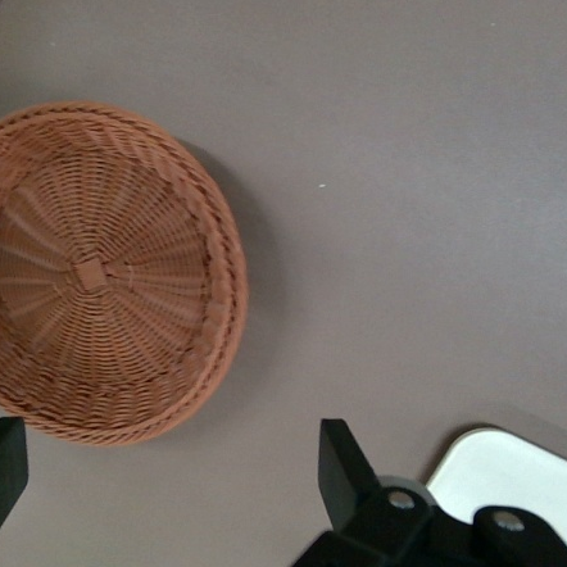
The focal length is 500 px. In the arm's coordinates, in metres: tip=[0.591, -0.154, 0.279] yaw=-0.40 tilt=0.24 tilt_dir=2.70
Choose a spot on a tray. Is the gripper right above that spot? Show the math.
Tray: pixel (544, 497)
Spot straight below the gripper: (275, 277)
Gap right in the picture ≈ 0.222 m
Gap up in the picture ≈ -0.176 m
Picture right, in the arm's axes = (cos(yaw), sin(yaw)) = (cos(-0.40), sin(-0.40)) = (0.921, -0.389)
Picture up, in the arm's axes = (-sin(yaw), cos(yaw)) = (0.389, 0.921)
Move = gap right · picture right + gap up · picture up = 0.222 · (0.921, -0.389) + (-0.176) · (0.389, 0.921) = (0.136, -0.248) m
New position = tip + move = (0.591, -0.154) + (0.136, -0.248) = (0.727, -0.402) m
Length of the move = √(0.136² + (-0.248)²) = 0.283 m
Lined up (within 0.02 m)? 0.283 ≥ 0.02, so no
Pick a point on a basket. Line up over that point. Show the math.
Basket: pixel (89, 273)
Spot straight below the gripper: (275, 277)
Gap right in the picture ≈ -0.165 m
Gap up in the picture ≈ 0.002 m
Picture right, in the arm's axes = (cos(yaw), sin(yaw)) = (cos(-0.40), sin(-0.40)) = (0.921, -0.389)
Picture up, in the arm's axes = (-sin(yaw), cos(yaw)) = (0.389, 0.921)
Move = gap right · picture right + gap up · picture up = -0.165 · (0.921, -0.389) + 0.002 · (0.389, 0.921) = (-0.151, 0.066) m
New position = tip + move = (0.591, -0.154) + (-0.151, 0.066) = (0.440, -0.088) m
Length of the move = √((-0.151)² + 0.066²) = 0.165 m
Already lined up (within 0.02 m)? 0.165 ≥ 0.02, so no
